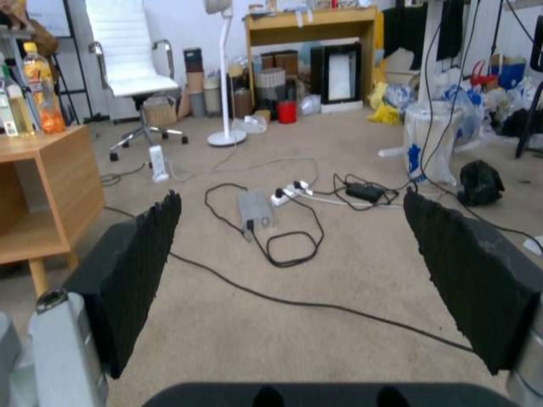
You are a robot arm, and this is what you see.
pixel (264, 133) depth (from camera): 2399 millimetres
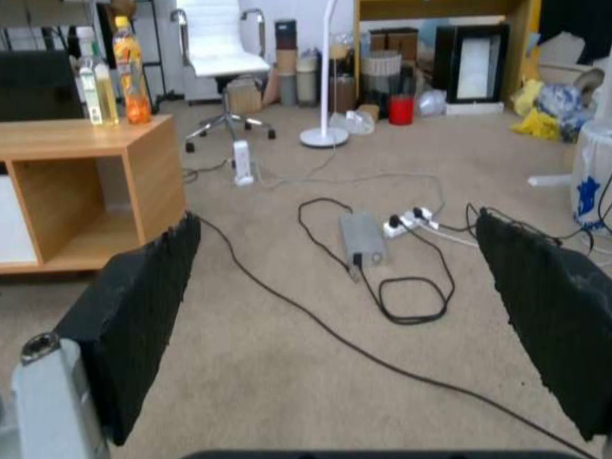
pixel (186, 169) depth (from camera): 1929 millimetres
